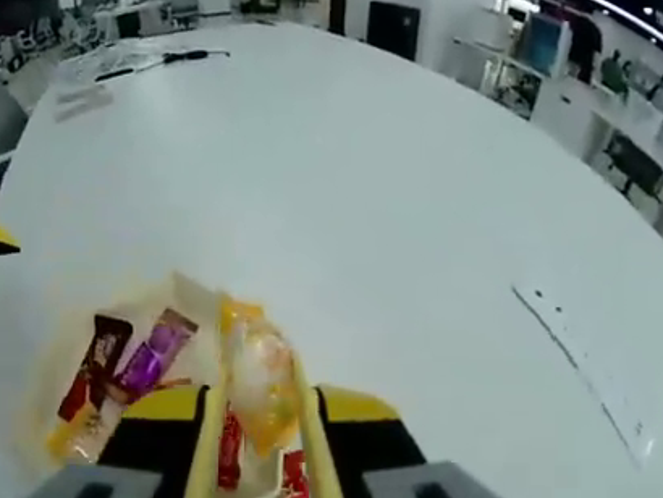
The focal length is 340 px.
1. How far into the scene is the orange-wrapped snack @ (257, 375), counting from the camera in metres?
0.131 m
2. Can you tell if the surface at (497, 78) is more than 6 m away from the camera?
no
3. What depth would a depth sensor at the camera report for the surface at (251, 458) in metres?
0.194 m
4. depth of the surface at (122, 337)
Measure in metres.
0.227 m
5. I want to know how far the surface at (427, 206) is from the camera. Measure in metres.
0.436 m
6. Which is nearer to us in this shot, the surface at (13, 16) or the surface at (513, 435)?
the surface at (513, 435)
